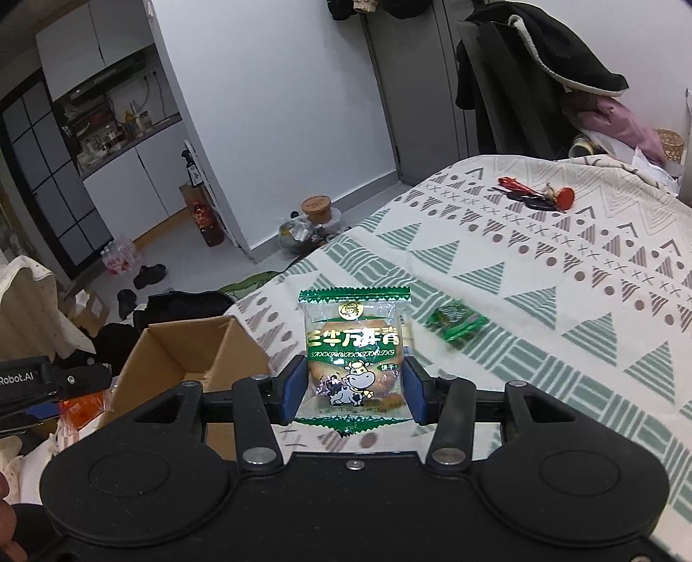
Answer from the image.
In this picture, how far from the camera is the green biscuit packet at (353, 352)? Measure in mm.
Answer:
141
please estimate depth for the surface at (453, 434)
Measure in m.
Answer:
0.06
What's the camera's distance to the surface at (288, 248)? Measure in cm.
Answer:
141
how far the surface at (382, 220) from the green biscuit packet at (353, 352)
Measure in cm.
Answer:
45
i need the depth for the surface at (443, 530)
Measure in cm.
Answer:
4
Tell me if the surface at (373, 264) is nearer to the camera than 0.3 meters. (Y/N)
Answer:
N.
